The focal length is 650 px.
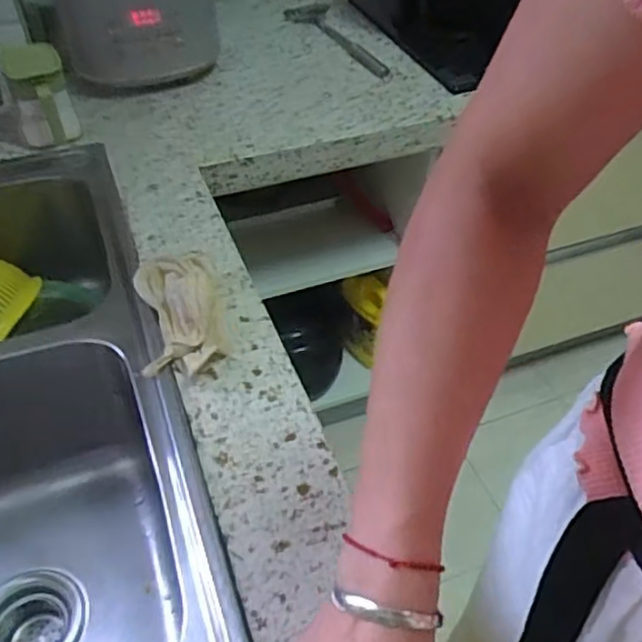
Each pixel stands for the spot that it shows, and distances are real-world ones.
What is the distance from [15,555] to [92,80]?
0.679 meters

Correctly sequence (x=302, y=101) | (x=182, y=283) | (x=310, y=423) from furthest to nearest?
(x=302, y=101) → (x=182, y=283) → (x=310, y=423)

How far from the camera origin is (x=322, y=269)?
1218mm

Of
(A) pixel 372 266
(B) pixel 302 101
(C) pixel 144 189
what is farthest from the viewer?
(A) pixel 372 266

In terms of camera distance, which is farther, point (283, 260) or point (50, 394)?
point (283, 260)

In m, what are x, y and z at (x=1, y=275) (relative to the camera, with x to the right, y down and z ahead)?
(-0.404, -0.058, 0.825)

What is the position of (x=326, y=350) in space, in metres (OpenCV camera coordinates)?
(0.012, 0.062, 1.362)

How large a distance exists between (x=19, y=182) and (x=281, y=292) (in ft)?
1.569

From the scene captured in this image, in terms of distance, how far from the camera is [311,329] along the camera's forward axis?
135.2 centimetres

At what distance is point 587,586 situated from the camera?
37.1cm

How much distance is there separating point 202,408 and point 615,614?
362 mm

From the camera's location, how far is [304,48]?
1.152 m

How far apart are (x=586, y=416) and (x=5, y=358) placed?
532mm

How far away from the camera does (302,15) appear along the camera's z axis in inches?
49.85

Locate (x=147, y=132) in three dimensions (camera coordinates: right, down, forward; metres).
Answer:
(-0.246, -0.268, 0.929)

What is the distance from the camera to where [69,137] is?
0.904 m

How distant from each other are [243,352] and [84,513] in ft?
1.013

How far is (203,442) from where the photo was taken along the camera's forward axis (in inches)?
22.10

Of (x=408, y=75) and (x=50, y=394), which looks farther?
(x=408, y=75)

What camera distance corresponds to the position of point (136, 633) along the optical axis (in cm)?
65.5

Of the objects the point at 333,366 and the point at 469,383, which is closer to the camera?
the point at 469,383

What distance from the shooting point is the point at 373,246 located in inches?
49.62

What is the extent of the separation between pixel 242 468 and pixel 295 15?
1028 millimetres
